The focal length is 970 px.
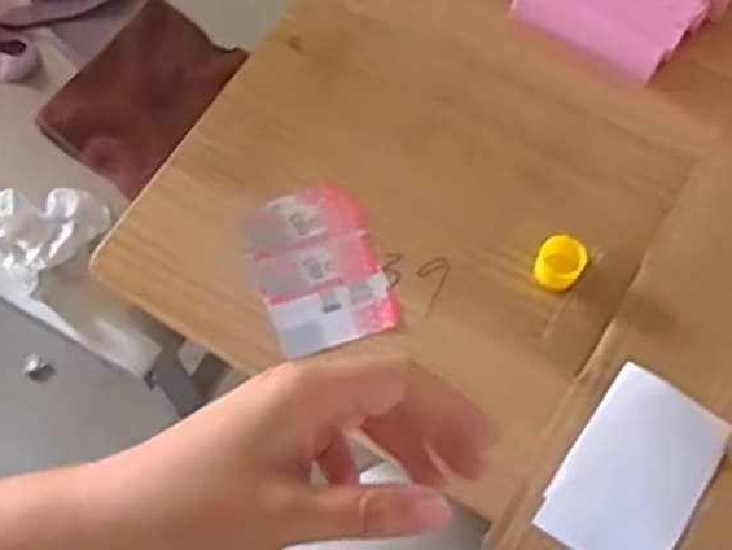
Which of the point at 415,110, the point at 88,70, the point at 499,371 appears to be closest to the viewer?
the point at 499,371

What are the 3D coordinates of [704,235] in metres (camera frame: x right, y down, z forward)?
(0.240, -0.028, 0.695)

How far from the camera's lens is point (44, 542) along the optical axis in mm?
339

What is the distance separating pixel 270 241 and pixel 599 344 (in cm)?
24.3

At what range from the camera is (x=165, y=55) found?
838 mm

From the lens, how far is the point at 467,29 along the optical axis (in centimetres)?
75.6

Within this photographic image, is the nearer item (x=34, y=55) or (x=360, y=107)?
(x=360, y=107)

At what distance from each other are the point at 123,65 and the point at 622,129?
42.1 cm

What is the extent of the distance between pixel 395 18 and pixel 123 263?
28.6cm

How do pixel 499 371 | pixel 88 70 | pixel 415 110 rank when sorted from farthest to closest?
pixel 88 70, pixel 415 110, pixel 499 371

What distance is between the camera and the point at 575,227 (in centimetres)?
70.1

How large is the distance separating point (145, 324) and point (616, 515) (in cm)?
39.6

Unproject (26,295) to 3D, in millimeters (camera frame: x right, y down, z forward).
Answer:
(-266, 16, 757)

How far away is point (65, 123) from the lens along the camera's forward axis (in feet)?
2.660

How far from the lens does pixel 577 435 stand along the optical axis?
0.642 meters

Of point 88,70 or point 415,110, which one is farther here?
point 88,70

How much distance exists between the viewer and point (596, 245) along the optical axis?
0.693 metres

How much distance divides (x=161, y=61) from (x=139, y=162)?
0.104 m

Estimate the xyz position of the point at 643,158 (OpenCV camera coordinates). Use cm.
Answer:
(20.4, -8.5, 71.9)

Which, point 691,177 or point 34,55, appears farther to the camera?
point 34,55

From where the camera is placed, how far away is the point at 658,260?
2.258 ft

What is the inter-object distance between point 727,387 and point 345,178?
0.304 m

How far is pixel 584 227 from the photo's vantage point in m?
0.700
